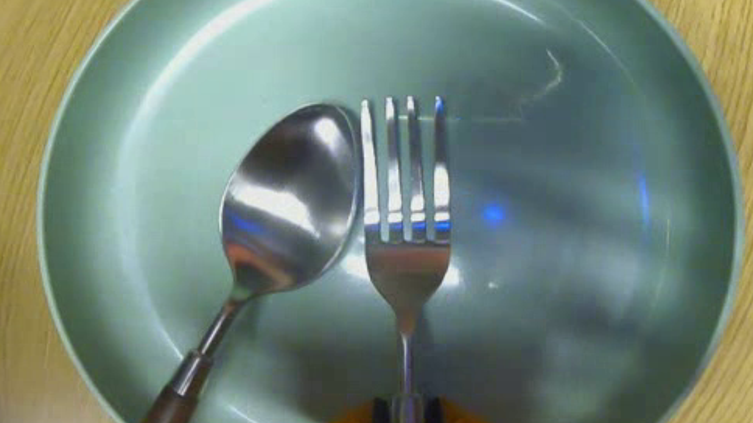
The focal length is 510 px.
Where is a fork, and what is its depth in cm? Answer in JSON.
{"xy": [406, 230], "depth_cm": 15.3}
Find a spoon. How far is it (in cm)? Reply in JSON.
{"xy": [296, 179], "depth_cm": 15.0}
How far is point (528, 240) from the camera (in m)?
0.151
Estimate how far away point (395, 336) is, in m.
0.155
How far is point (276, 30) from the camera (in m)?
0.157
